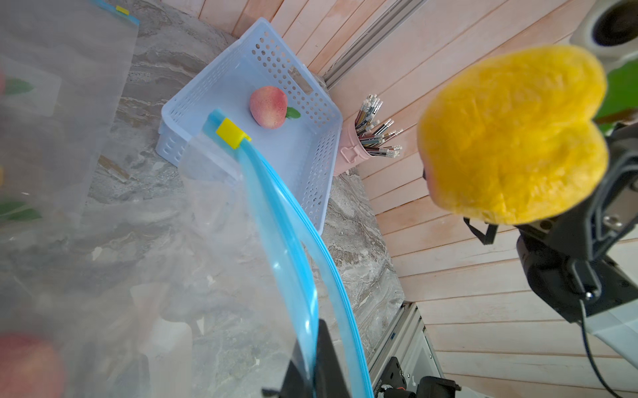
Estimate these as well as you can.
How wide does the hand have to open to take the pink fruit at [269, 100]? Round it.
Approximately 7 cm.
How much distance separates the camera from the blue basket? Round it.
Approximately 46 cm.
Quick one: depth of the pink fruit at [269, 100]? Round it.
Approximately 41 cm.
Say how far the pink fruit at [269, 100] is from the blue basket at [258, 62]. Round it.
Approximately 11 cm.
